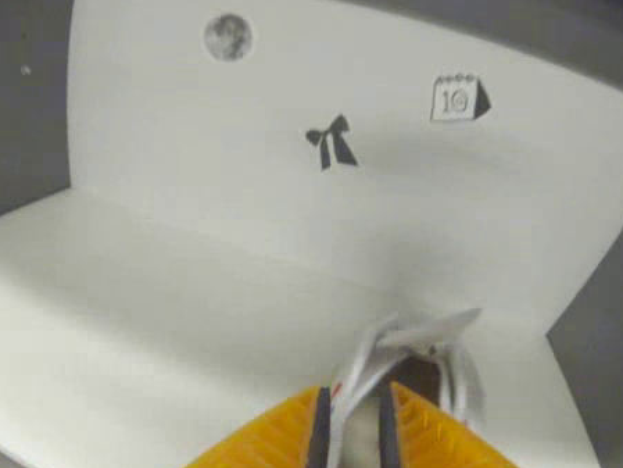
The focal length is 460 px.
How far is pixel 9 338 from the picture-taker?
217 millimetres

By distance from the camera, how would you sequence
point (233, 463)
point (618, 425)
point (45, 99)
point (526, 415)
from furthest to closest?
point (45, 99)
point (526, 415)
point (618, 425)
point (233, 463)

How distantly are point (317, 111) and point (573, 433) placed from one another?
12.66 inches

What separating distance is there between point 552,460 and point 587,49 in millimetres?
308

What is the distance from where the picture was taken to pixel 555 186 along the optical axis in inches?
11.53

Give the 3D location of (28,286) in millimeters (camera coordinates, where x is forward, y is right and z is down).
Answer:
(266, -201, 43)

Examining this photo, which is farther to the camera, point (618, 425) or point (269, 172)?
point (269, 172)

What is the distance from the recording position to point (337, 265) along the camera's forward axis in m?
0.39

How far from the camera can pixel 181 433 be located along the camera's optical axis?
0.651ft

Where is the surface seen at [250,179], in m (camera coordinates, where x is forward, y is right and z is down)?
(0.363, -0.051, -0.050)

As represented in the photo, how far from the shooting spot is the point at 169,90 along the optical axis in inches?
13.16

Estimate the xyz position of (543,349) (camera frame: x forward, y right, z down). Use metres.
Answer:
(0.339, 0.200, 0.117)

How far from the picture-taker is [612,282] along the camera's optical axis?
0.911ft

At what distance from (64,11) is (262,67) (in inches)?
7.71

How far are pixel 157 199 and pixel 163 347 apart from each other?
0.19 metres

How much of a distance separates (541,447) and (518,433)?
2.0 cm

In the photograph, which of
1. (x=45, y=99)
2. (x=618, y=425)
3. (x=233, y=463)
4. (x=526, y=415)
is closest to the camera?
(x=233, y=463)

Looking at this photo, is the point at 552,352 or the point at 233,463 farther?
the point at 552,352

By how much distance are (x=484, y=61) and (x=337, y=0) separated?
111 mm

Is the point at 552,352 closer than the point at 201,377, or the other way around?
the point at 201,377

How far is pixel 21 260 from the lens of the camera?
0.946 ft

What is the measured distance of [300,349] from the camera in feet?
0.95

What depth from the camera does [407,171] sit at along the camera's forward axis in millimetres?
324
